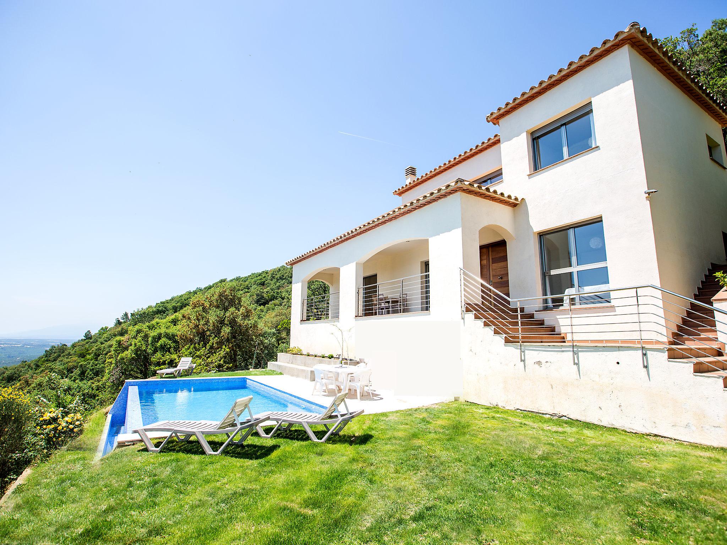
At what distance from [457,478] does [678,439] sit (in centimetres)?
358

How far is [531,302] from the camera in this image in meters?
9.34

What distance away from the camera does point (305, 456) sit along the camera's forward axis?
4.91 meters

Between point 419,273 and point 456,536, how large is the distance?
11.1m

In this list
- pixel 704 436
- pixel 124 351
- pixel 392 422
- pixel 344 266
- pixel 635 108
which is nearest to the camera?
pixel 704 436

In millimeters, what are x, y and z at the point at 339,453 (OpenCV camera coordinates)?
(-332, 2517, 4996)

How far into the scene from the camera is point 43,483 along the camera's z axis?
440 centimetres

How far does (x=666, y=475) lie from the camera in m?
3.95

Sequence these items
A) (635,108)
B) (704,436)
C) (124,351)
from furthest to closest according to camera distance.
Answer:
1. (124,351)
2. (635,108)
3. (704,436)

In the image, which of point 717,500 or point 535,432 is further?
point 535,432

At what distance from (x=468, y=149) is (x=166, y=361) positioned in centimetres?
2022

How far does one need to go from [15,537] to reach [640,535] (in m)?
5.33

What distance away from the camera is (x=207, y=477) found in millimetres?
4285

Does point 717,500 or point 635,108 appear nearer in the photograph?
point 717,500

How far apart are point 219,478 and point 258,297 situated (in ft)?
135

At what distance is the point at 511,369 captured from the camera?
24.2 feet

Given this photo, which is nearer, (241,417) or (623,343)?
(623,343)

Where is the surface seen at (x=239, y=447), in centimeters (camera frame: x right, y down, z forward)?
(-185, 262, 539)

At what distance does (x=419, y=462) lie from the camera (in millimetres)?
4613

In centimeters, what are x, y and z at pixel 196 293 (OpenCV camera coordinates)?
(-2353, 292, 5066)

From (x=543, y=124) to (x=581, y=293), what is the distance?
4624 mm

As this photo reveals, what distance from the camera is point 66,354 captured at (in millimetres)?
47375

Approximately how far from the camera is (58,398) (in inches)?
354
